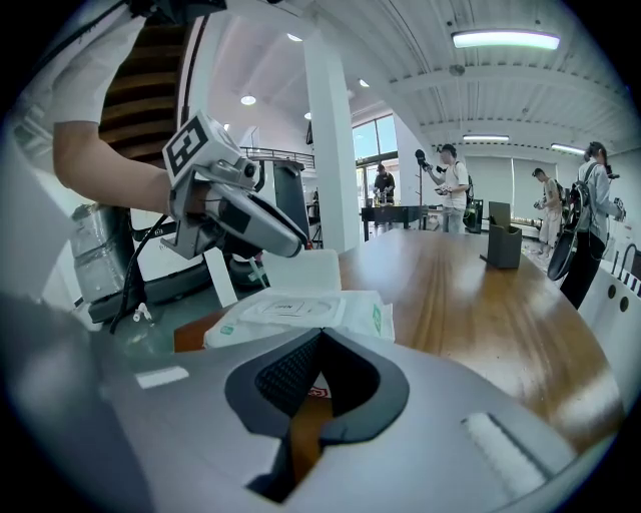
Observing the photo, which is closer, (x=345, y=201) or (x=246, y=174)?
(x=246, y=174)

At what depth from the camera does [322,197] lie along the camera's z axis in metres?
1.118

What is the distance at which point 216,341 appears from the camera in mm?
116

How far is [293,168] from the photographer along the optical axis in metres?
1.175

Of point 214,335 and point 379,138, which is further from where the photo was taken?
point 379,138

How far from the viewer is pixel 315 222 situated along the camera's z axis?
6.782 feet

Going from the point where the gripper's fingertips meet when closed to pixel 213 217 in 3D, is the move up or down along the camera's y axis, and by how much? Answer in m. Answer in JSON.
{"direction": "up", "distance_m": 0.091}

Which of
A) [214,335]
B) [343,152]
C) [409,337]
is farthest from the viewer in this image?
[343,152]

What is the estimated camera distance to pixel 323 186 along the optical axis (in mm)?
1078

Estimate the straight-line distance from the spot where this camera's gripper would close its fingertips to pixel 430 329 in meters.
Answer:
0.158

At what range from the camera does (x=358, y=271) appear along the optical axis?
34.7 centimetres

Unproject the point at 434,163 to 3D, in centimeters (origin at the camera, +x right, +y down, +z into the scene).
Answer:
(387.0, -314.0, 404.8)

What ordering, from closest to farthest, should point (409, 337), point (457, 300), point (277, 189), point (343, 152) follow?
1. point (409, 337)
2. point (457, 300)
3. point (343, 152)
4. point (277, 189)

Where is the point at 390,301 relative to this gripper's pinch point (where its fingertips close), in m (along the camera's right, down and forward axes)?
(0.117, 0.022, 0.120)

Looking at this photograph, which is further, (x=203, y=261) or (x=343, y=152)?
(x=203, y=261)

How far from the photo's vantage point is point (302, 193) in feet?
4.206

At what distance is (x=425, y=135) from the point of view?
10.067 feet

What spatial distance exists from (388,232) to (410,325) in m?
0.639

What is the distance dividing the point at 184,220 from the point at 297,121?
309.91 inches

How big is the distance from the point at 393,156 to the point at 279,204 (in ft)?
19.452

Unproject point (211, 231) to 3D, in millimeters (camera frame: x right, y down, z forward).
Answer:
(-132, -27, 156)

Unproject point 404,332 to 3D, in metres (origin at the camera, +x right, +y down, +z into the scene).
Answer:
(0.102, 0.097, 0.162)

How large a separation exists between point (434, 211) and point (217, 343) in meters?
3.527

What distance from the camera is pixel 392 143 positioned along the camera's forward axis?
187.71 inches

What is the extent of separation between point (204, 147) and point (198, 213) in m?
0.069

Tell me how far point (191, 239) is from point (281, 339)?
6.16 inches

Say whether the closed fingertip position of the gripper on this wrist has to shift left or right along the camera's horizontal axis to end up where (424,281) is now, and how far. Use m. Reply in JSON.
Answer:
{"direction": "right", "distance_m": 0.211}
